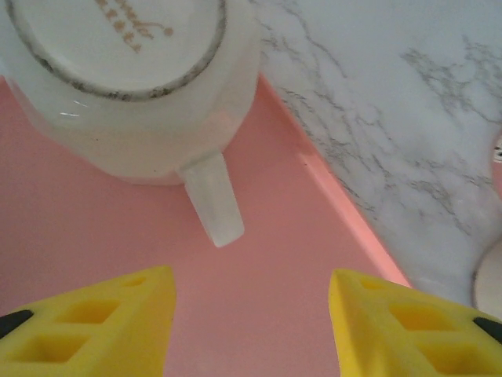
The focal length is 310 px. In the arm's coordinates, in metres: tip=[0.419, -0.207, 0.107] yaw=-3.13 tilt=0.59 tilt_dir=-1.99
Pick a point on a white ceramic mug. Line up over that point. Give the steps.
White ceramic mug: pixel (142, 86)
Going straight down, the gripper lands at: (213, 238)
Gap right in the picture: about -0.031 m
Gap up in the picture: about 0.051 m
Picture right, in the arm's axes = (cos(yaw), sin(yaw)) = (cos(-3.13), sin(-3.13)) = (-1.000, -0.012)
Picture up, in the arm's axes = (-sin(yaw), cos(yaw)) = (0.012, -1.000)
Move = gap right * picture right + gap up * picture up = -0.031 * (-1.000, -0.012) + 0.051 * (0.012, -1.000) = (0.032, -0.051) m
Goal = tip + move = (0.419, -0.207) + (0.032, -0.051) = (0.451, -0.258) m
Distance to move = sqrt(0.032^2 + (-0.051)^2) = 0.060 m
Lined up before the move (within 0.02 m)? 0.060 >= 0.02, so no
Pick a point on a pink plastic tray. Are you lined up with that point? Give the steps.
Pink plastic tray: pixel (77, 227)
Going straight down, the gripper lands at: (213, 238)
Gap right in the picture: about -0.074 m
Gap up in the picture: about 0.007 m
Picture right, in the arm's axes = (cos(yaw), sin(yaw)) = (cos(-3.13), sin(-3.13)) = (-1.000, -0.012)
Picture up, in the arm's axes = (-sin(yaw), cos(yaw)) = (0.012, -1.000)
Move = gap right * picture right + gap up * picture up = -0.074 * (-1.000, -0.012) + 0.007 * (0.012, -1.000) = (0.074, -0.006) m
Goal = tip + move = (0.419, -0.207) + (0.074, -0.006) = (0.493, -0.213) m
Distance to move = sqrt(0.074^2 + (-0.006)^2) = 0.074 m
Lined up (within 0.02 m)? 0.074 >= 0.02, so no
